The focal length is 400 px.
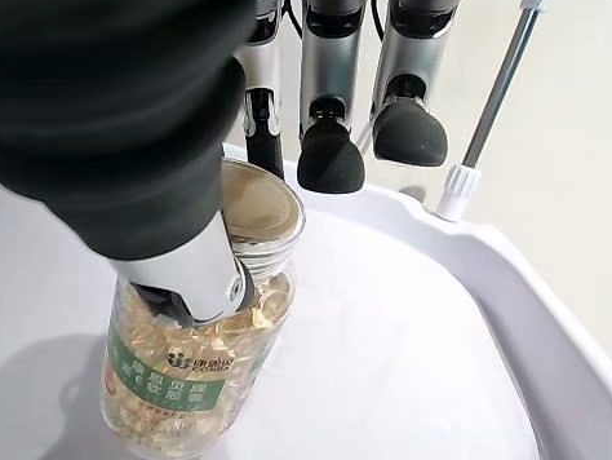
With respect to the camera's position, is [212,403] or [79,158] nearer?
[79,158]

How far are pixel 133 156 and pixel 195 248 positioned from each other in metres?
0.023

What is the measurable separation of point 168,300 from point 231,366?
4.6 cm

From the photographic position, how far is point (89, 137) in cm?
4.3

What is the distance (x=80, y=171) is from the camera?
0.045 meters

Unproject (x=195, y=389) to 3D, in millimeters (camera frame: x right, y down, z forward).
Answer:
(-31, 45, 115)

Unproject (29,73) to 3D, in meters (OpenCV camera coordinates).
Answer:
(-0.026, -0.015, 0.037)

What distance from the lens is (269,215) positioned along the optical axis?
0.342 ft

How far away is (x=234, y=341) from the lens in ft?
0.360

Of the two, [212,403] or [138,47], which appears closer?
[138,47]

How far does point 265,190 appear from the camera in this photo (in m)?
0.109

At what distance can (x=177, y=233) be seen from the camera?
2.32 inches

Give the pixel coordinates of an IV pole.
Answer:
[513, 57]

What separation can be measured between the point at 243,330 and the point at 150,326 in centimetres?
2.5

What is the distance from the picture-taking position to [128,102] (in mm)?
40

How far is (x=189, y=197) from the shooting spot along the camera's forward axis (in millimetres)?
55

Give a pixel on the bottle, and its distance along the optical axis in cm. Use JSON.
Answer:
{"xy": [196, 355], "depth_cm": 10.9}

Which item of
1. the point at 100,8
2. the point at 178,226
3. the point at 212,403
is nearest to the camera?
the point at 100,8
